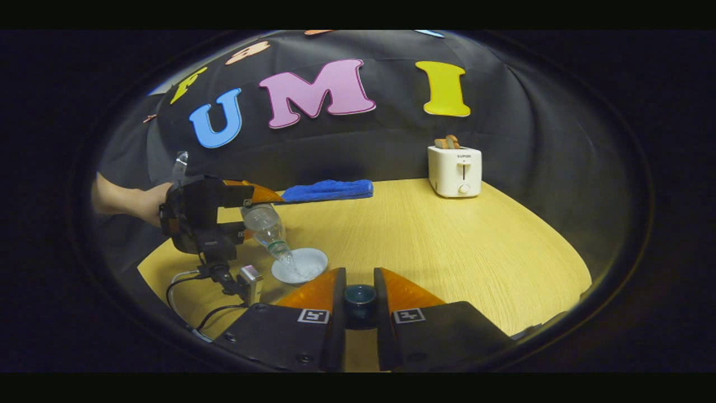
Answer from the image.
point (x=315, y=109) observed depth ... 20.8 inches
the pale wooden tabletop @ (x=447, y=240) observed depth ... 12.1 inches
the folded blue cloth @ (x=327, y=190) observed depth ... 24.4 inches
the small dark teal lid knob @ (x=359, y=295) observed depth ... 4.0 inches
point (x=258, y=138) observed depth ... 23.2 inches
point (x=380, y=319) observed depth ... 2.8 inches
